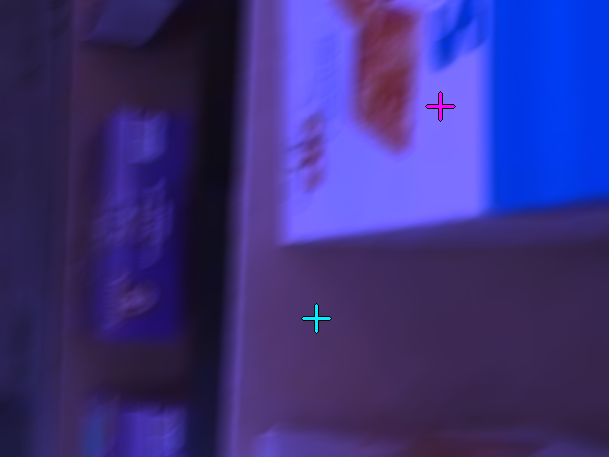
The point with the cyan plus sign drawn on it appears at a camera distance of 33 cm.
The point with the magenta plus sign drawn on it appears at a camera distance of 22 cm.
